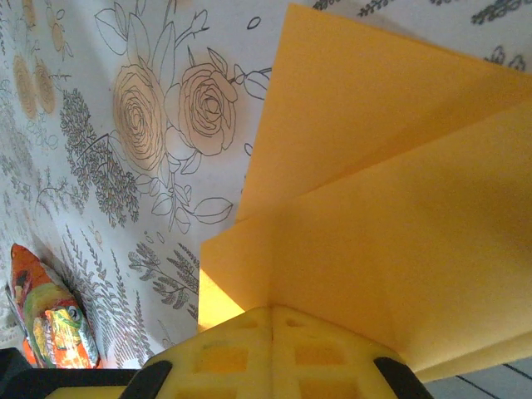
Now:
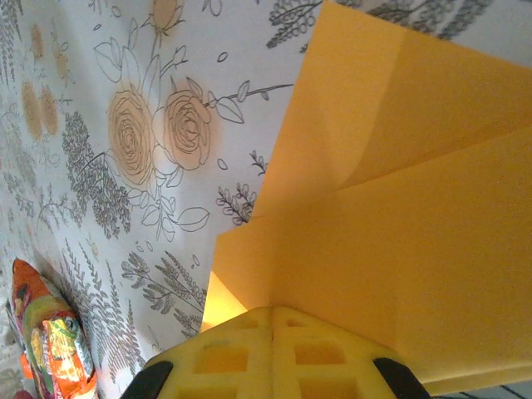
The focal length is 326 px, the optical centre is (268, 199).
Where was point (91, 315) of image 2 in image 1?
[96, 304]
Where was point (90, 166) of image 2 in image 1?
[92, 149]
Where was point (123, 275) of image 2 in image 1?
[130, 266]
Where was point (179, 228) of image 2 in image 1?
[195, 219]
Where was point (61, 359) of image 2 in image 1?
[66, 349]
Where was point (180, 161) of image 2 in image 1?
[198, 145]
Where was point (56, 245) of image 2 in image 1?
[57, 231]
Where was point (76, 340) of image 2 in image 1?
[80, 329]
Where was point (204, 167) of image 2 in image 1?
[228, 153]
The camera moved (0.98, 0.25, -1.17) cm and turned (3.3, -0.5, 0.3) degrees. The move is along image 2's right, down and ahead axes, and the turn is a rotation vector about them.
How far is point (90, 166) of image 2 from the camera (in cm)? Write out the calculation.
Match in image 1: (92, 149)
Lens distortion: small
Corrected for the turn = (92, 149) rotated by (-3.3, 0.5, -0.3) degrees = (97, 169)
Parallax in x = 97 - 90 = 7 px, too small to triangulate
Depth by eye ≈ 17.1 cm
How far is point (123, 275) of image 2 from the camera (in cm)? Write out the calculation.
Match in image 1: (130, 266)
Lens distortion: small
Corrected for the turn = (130, 266) rotated by (-3.3, 0.5, -0.3) degrees = (132, 286)
Parallax in y = 286 - 275 = 11 px
Pixels from centre = 286 - 199 = 87 px
Depth = (focal length * move down - pixels from centre * move ahead) / parallax = (326 * 0.25 - 87 * (-1.17)) / 11 = (81.5 - (-101.79)) / 11 = 183.29 / 11 = 16.7 cm
